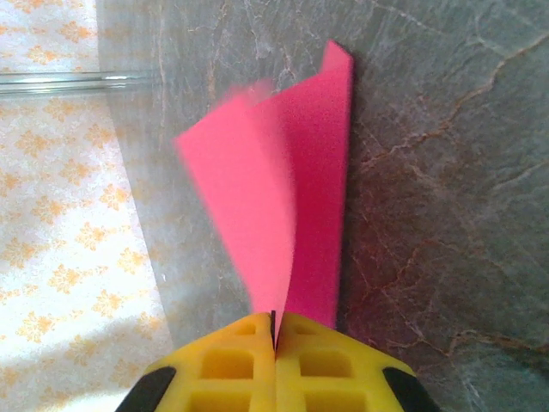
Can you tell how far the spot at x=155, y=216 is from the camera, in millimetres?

Around 495 mm.

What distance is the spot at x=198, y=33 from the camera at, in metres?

Around 0.198 m.

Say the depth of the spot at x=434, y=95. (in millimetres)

Roughly 81 mm from the viewpoint.

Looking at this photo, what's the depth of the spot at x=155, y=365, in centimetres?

About 6.6 cm from the camera.

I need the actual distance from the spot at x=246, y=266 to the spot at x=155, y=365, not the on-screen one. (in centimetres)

It comes to 14.4 cm.

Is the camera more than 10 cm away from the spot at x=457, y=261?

no

